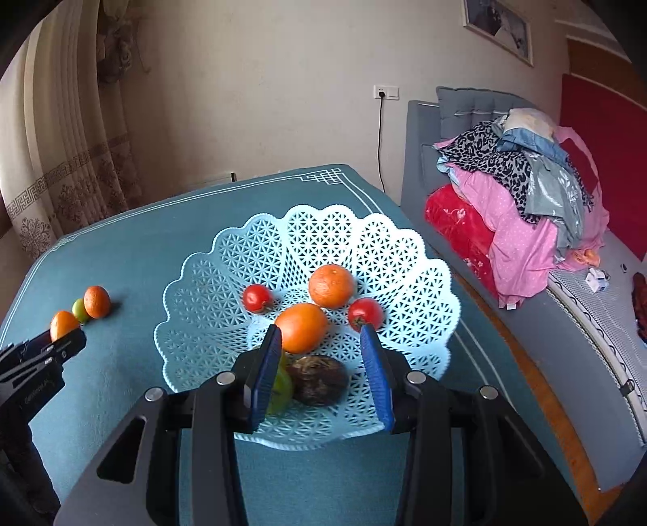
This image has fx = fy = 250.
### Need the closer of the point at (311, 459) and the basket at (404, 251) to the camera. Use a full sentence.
Out of the point at (311, 459) and the basket at (404, 251), closest to the camera is the point at (311, 459).

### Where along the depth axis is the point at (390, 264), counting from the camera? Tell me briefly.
The depth of the point at (390, 264) is 21.7 cm.

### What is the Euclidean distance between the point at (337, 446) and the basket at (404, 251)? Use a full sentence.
The estimated distance from the basket at (404, 251) to the point at (337, 446) is 16.3 cm.

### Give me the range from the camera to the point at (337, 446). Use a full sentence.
The point at (337, 446) has a depth from the camera of 13.1 cm.

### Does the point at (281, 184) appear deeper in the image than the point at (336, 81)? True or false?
False

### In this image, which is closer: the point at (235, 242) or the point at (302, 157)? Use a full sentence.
Of the point at (235, 242) and the point at (302, 157), the camera is closer to the point at (235, 242).

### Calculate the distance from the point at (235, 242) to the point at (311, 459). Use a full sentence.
The 3D distance between the point at (235, 242) and the point at (311, 459) comes to 19.7 cm.

